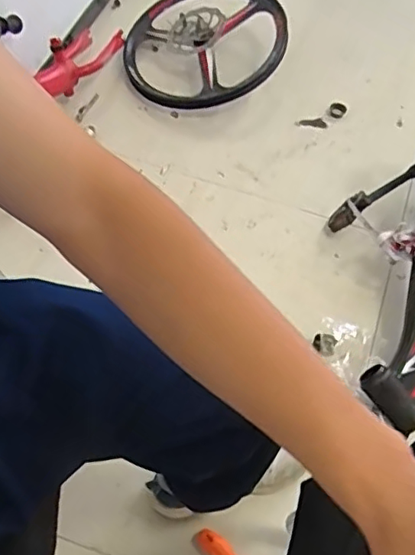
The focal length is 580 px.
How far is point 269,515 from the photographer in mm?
925

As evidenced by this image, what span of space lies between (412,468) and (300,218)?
1.028 m

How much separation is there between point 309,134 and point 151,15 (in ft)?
1.730

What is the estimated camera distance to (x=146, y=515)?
0.932 metres

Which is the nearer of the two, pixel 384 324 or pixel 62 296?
pixel 62 296

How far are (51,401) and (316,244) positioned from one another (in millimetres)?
929

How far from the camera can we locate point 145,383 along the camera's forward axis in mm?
466

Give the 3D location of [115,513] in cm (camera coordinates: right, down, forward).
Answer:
(-15.3, 39.3, 93.8)

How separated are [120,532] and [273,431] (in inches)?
27.23

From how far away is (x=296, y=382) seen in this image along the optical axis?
1.047 feet

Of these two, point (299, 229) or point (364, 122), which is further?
point (364, 122)

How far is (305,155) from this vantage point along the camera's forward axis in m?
1.461

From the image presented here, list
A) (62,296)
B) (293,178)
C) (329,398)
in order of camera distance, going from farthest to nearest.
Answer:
1. (293,178)
2. (62,296)
3. (329,398)

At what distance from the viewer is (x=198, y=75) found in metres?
1.545

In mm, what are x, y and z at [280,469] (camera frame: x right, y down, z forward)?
(117, 306, 901)

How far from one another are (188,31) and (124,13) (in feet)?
1.093

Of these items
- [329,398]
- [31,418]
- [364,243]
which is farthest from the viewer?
[364,243]

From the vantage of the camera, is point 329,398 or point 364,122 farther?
point 364,122

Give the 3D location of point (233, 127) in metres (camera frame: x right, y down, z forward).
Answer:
(0.068, -0.389, 1.527)

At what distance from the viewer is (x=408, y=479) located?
30.6 centimetres

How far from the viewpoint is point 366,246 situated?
4.090ft

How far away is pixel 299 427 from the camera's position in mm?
324

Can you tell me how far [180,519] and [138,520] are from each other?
2.76 inches
